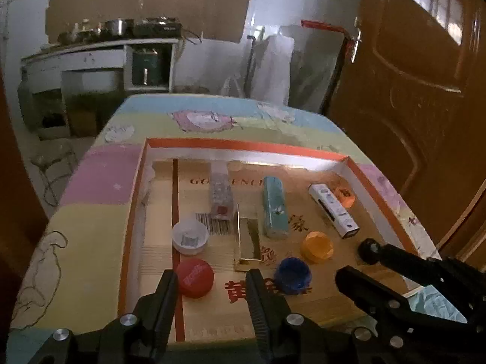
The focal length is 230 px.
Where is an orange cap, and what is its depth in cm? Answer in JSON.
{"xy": [318, 247], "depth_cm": 20.1}
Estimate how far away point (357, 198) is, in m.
0.28
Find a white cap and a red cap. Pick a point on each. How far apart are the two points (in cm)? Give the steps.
White cap: at (190, 236), depth ≈ 19.1 cm
Red cap: at (196, 277), depth ≈ 16.7 cm
Difference in the image plane ≈ 3.0 cm
Depth difference = 19.1 - 16.7 = 2.4 cm
Straight-line distance = √(difference in the image plane² + depth difference²) = √(3.0² + 2.4²) = 3.8 cm
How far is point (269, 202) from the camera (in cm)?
23.1
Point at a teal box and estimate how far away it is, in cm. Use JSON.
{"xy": [275, 206], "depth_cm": 22.8}
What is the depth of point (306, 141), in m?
0.41
